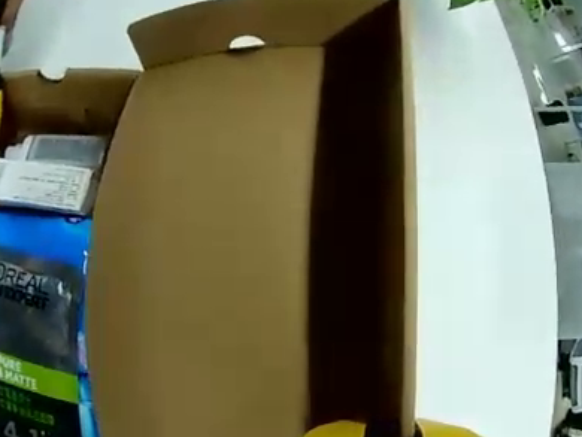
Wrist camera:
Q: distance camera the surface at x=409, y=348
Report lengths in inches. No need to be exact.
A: 3 inches, roughly.
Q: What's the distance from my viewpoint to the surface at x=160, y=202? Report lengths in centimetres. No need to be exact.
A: 15 centimetres from the camera.
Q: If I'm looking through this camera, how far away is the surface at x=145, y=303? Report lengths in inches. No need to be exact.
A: Maybe 5 inches.
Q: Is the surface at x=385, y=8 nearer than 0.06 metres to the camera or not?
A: no
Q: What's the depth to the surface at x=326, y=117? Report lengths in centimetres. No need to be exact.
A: Estimated at 15 centimetres.
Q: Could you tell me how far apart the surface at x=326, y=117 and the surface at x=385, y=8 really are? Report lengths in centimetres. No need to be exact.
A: The distance is about 7 centimetres.
